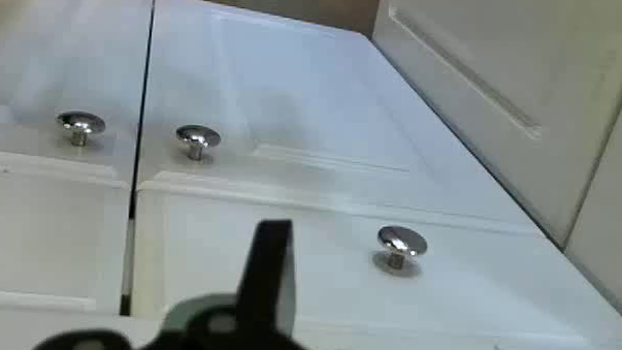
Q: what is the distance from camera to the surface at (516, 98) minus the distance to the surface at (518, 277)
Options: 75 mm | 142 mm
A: 142 mm
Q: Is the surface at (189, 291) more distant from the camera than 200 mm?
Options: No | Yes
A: Yes
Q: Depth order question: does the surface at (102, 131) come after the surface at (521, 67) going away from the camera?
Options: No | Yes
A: No
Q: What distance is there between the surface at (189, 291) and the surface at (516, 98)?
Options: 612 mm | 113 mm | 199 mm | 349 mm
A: 349 mm
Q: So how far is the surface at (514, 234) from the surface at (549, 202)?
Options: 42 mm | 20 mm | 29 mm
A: 42 mm
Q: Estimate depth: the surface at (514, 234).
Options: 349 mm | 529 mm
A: 529 mm
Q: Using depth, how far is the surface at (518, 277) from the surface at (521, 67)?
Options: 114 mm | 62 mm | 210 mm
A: 210 mm
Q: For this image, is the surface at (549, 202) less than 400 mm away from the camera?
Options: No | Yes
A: No
